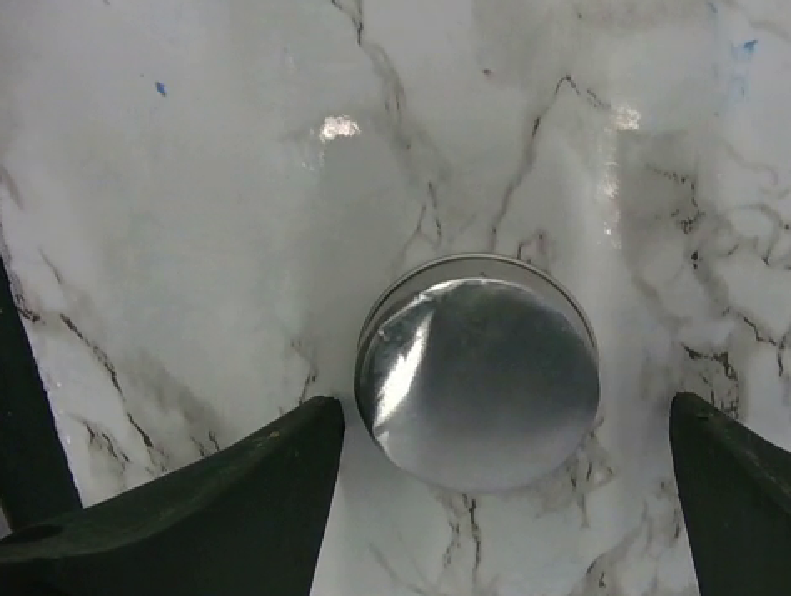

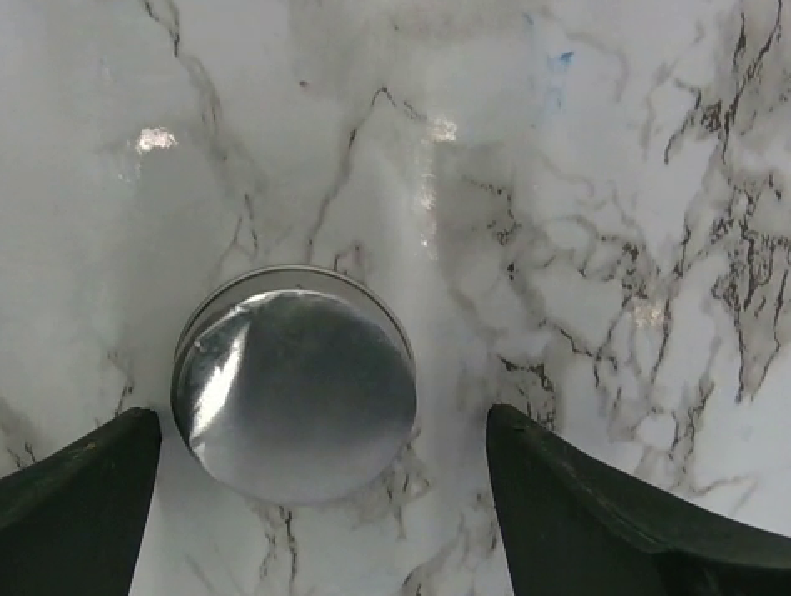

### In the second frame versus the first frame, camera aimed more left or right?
right

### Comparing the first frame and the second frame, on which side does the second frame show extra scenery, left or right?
right

